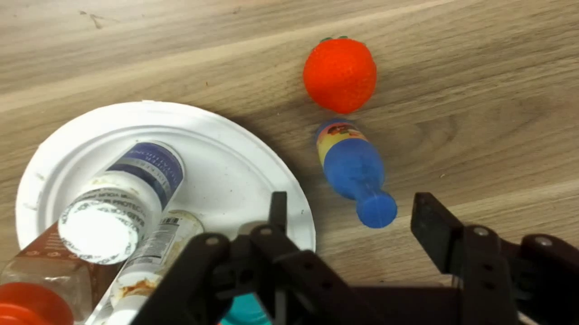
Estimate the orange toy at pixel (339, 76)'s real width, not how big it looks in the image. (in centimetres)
4 centimetres
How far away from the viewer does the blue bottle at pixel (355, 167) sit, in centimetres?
17 centimetres
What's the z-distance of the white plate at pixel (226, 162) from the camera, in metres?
0.24 metres
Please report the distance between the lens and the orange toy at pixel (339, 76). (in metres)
0.19 metres
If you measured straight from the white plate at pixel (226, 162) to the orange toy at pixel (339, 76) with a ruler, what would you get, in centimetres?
11 centimetres
